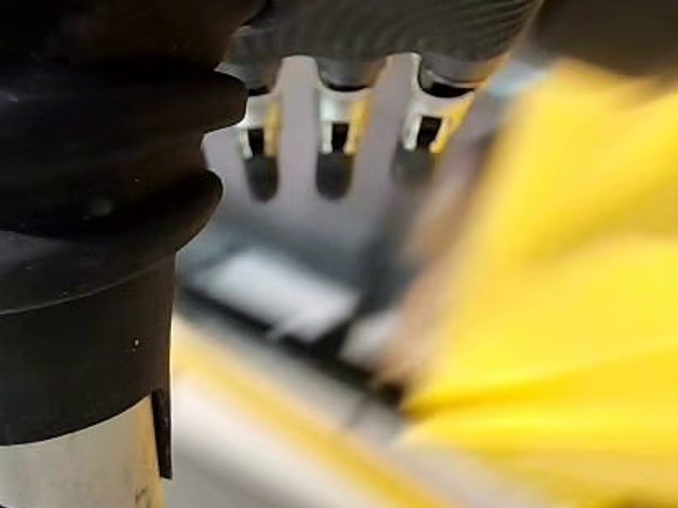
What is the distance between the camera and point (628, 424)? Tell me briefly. About 7.2 inches.
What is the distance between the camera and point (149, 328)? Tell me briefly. About 2.7 inches.
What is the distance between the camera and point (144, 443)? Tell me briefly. About 3.0 inches.
